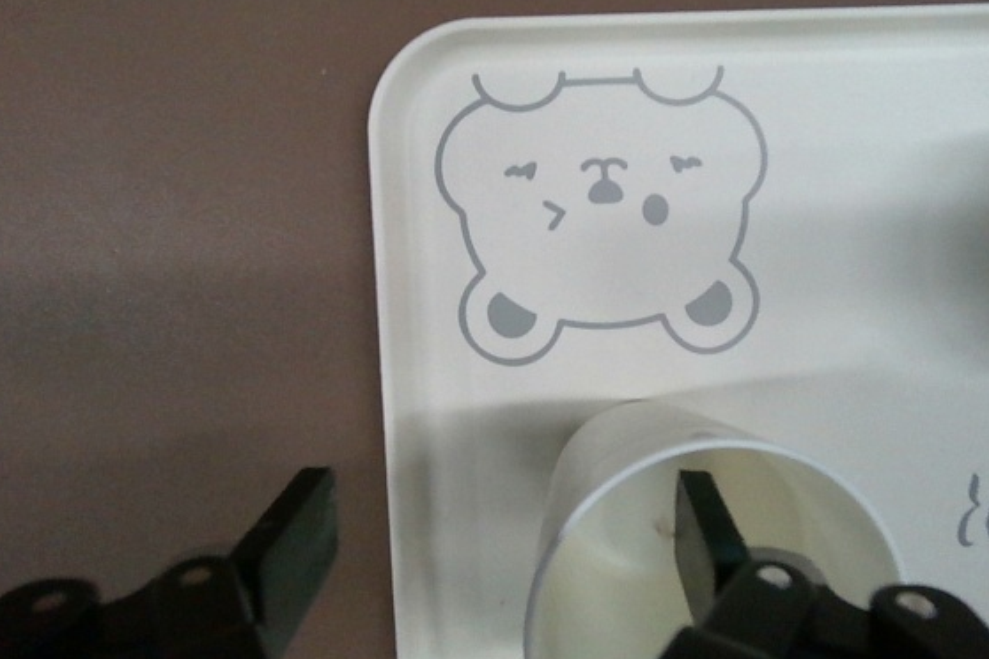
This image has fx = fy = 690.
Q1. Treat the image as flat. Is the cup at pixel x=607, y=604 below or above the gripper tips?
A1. below

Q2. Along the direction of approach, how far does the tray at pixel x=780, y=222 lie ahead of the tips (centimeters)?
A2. ~6.0 centimeters

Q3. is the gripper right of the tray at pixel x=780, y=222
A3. no

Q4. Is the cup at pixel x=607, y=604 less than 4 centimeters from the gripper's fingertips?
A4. no

